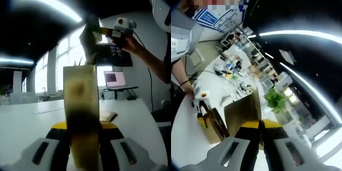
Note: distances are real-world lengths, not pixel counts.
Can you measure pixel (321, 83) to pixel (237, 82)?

The vector from pixel (321, 83) to pixel (237, 82) has a length of 3.46 meters.

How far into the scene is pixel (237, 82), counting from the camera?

Measured from the camera, pixel (237, 82) is 0.91 meters away.

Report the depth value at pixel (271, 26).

Seen from the camera, pixel (271, 26) lies at a depth of 2.76 meters.

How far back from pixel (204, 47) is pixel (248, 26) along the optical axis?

The depth of pixel (248, 26) exceeds that of pixel (204, 47) by 2.05 meters.

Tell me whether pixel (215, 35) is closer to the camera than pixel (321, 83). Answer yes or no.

no

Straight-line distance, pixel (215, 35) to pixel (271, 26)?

In the real scene, pixel (215, 35) and pixel (271, 26) are separated by 3.08 meters, point to point.

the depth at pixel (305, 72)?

In this image, the depth of pixel (305, 72) is roughly 3.27 meters.

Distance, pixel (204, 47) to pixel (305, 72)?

Measured in 3D, the distance from pixel (204, 47) to pixel (305, 72) is 4.98 meters.

